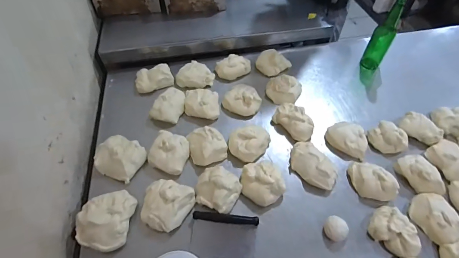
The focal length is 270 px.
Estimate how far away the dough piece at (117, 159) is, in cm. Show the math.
Edges: (96, 148), (142, 166)
Physical span ≈ 13.4 cm
Span in the image = √((142 − 96)² + (166 − 148)²) = 49 px
Distance = focal length × physical span ÷ span in the image = 270 × 13.4 ÷ 49 = 73.8 cm
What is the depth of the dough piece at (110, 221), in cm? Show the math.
Edges: (107, 192), (107, 252)
Physical span ≈ 14.3 cm
Span in the image = 252 − 192 = 60 px
Distance = focal length × physical span ÷ span in the image = 270 × 14.3 ÷ 60 = 64.3 cm
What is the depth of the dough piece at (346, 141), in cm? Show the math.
Edges: (327, 127), (368, 147)
Physical span ≈ 13.4 cm
Span in the image = √((368 − 327)² + (147 − 127)²) = 46 px
Distance = focal length × physical span ÷ span in the image = 270 × 13.4 ÷ 46 = 78.7 cm
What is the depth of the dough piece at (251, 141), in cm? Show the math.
Edges: (228, 141), (270, 141)
Physical span ≈ 12.5 cm
Span in the image = 270 − 228 = 42 px
Distance = focal length × physical span ÷ span in the image = 270 × 12.5 ÷ 42 = 80.4 cm
